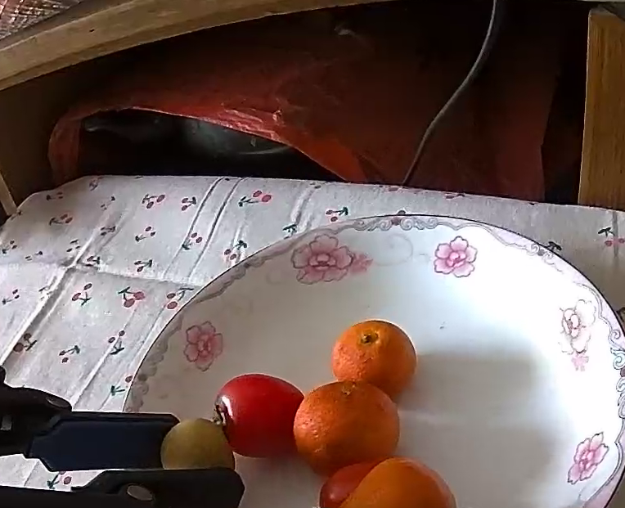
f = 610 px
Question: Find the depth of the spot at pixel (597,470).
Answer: About 15.6 centimeters from the camera.

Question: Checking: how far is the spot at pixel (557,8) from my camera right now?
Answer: Somewhere near 45.8 centimeters.

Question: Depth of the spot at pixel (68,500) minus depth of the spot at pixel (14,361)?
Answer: Depth difference is -18.5 centimeters.

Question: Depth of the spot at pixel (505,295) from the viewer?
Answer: Depth: 24.0 centimeters.

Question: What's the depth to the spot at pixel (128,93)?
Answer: 43.4 centimeters from the camera.

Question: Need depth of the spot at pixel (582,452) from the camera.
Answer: Close to 17.2 centimeters.

